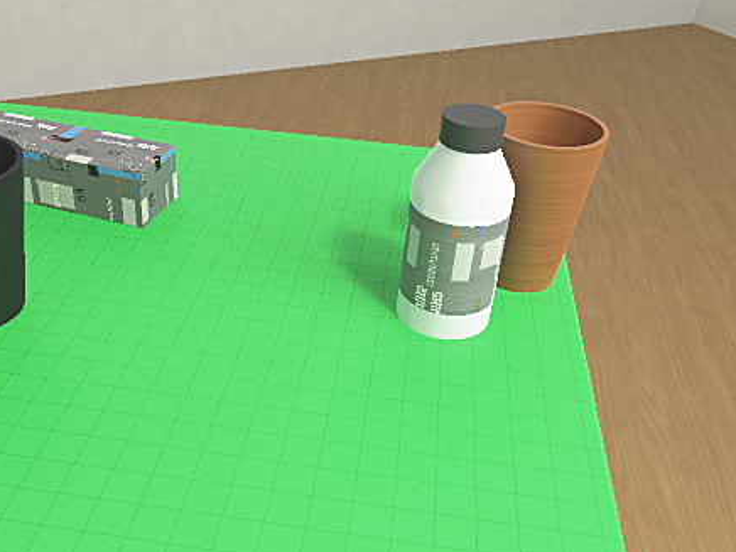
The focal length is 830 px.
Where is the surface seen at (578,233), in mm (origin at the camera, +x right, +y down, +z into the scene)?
(555, -111, 2225)

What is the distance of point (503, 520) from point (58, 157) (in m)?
0.335

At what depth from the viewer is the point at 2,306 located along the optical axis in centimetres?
40.3

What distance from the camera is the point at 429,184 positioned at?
396mm

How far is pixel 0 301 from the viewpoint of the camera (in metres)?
0.400

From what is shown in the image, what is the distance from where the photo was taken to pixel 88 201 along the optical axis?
502mm

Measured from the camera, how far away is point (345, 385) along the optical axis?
39.2 centimetres

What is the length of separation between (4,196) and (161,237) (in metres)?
0.129

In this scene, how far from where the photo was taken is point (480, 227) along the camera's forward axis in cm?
39.7

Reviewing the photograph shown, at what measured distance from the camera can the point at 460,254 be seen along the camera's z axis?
403mm

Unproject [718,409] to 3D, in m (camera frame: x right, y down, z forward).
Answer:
(0.687, 0.263, 1.652)

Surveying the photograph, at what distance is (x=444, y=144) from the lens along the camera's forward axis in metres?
0.392

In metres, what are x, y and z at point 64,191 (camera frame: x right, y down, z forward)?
(-0.186, -0.052, 0.503)

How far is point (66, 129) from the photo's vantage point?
1.729 feet
